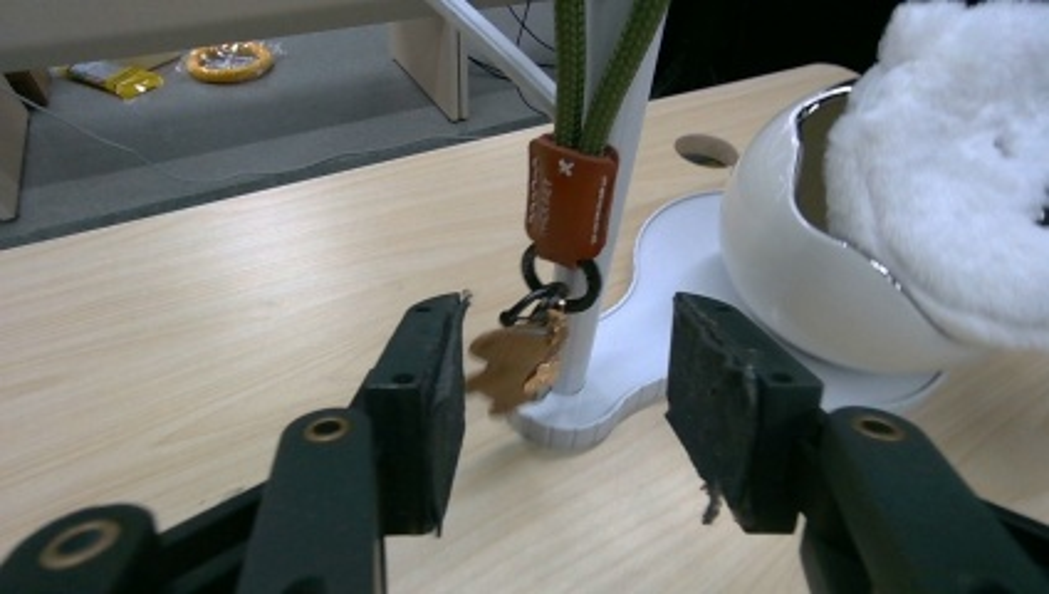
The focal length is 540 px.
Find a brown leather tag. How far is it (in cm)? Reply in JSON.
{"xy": [570, 176], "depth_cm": 13.8}
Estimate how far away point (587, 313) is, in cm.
20.4
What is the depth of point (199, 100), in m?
1.681
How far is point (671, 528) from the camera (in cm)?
21.0
